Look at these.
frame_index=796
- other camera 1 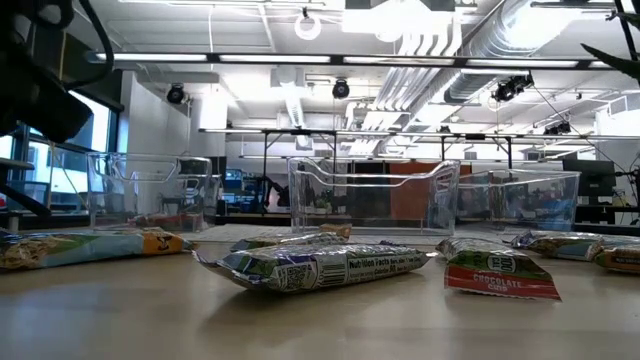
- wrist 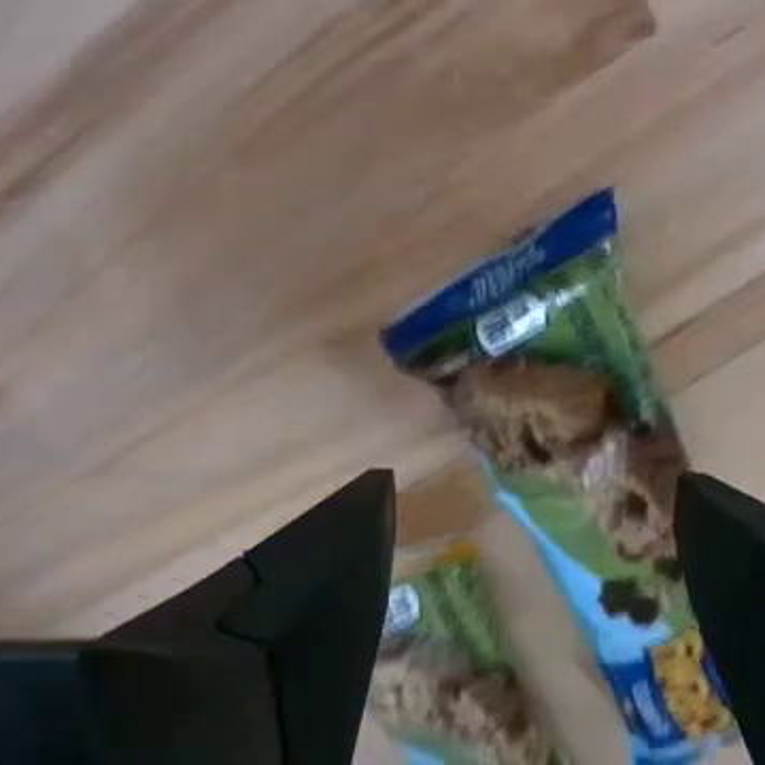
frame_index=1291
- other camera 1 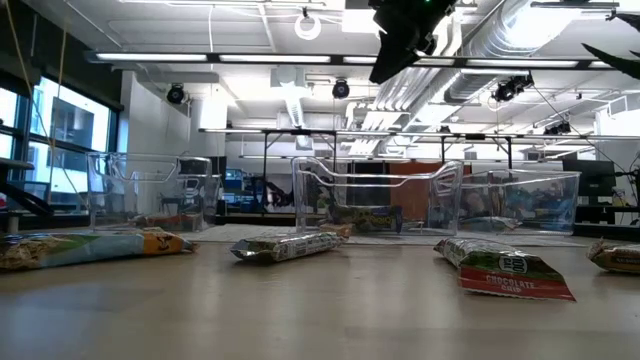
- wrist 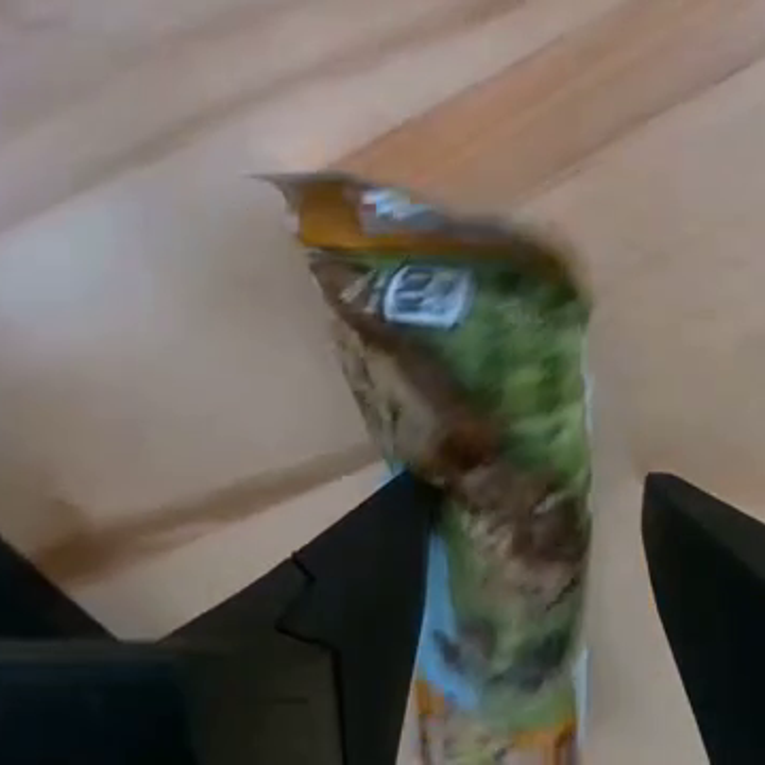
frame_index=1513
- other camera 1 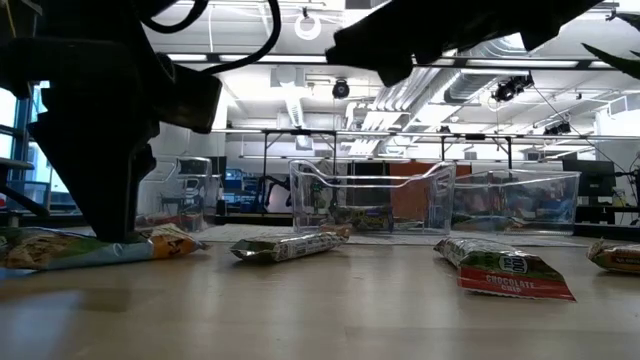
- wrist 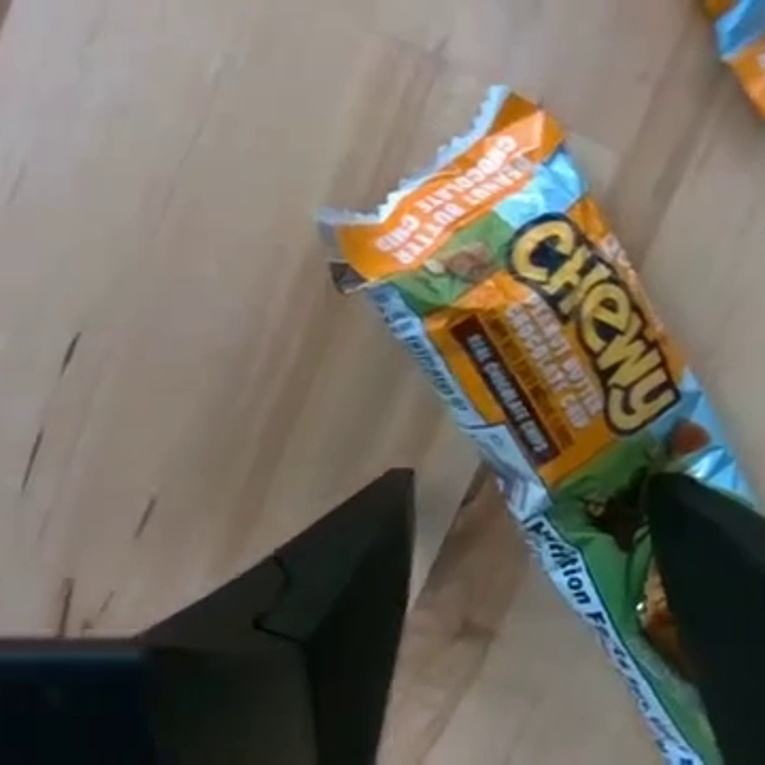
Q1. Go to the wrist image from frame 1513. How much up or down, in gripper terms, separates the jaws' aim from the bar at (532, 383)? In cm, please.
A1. Go 2.3 cm up.

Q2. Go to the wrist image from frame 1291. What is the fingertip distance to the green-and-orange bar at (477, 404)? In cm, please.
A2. 2.4 cm, roughly.

